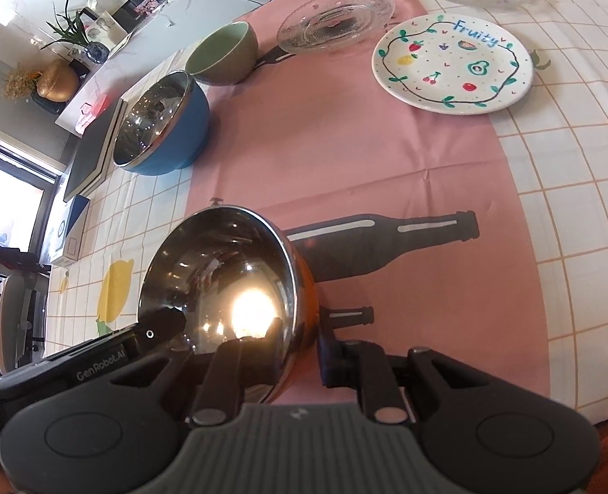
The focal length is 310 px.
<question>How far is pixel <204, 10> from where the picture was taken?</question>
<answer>46.9 in.</answer>
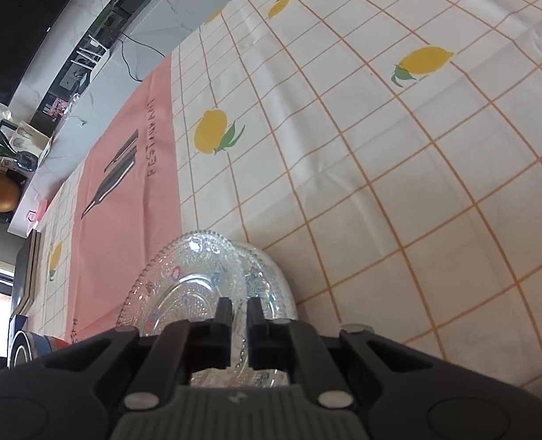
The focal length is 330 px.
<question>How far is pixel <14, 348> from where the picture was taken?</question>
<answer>10.5 in.</answer>
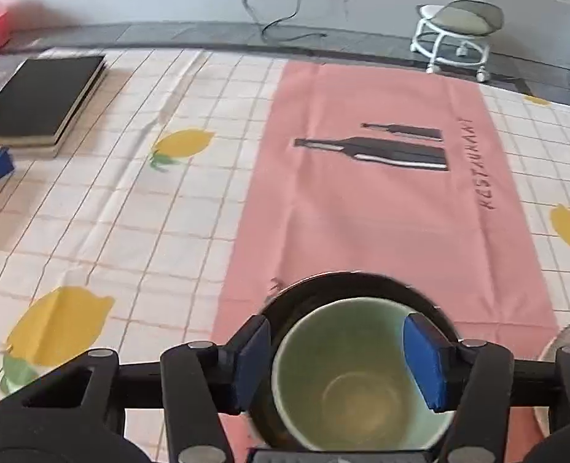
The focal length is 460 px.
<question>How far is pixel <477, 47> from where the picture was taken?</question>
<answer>52.8 in.</answer>
